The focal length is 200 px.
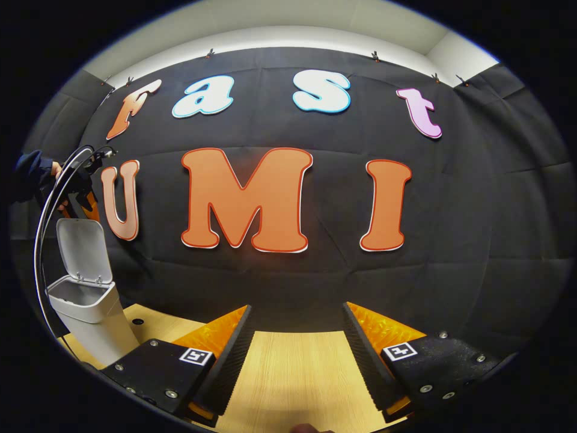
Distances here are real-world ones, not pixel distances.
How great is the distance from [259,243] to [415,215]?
465mm

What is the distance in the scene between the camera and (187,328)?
0.539m

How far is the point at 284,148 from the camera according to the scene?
469mm

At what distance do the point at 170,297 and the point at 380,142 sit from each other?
90.5cm

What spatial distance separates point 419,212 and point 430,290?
0.344 m

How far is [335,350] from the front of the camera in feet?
1.555

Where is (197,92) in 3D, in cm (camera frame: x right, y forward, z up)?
(-31.9, 48.2, 49.3)

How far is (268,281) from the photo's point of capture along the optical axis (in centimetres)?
51.8

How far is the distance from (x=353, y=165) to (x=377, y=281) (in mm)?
397

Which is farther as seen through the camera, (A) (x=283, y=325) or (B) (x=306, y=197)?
(A) (x=283, y=325)

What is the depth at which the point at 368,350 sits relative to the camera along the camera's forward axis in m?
0.069

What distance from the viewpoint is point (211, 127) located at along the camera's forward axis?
47.7 cm

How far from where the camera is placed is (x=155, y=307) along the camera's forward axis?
0.571m

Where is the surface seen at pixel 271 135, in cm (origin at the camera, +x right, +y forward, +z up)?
(-4.5, 47.4, 24.9)

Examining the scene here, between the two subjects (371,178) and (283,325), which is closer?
(371,178)

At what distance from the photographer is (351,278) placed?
0.514 m
